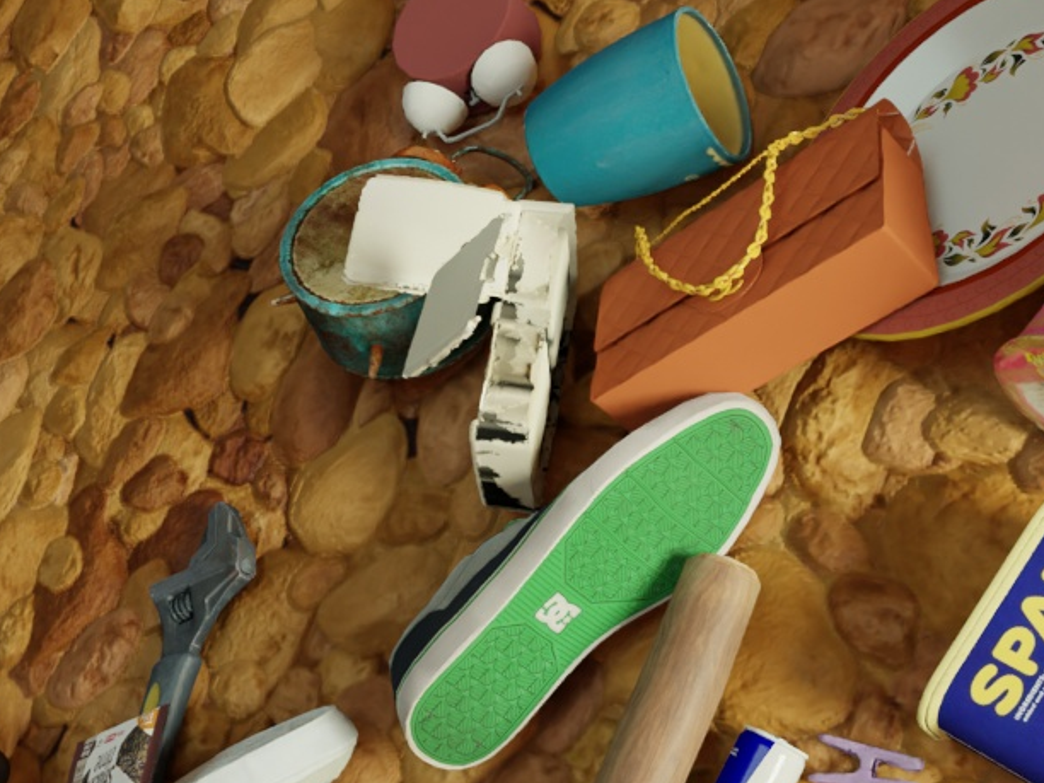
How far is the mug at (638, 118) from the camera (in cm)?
85.6
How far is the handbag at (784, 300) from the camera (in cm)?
76.1
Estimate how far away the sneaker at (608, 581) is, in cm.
77.5
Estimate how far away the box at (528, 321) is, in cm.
76.8
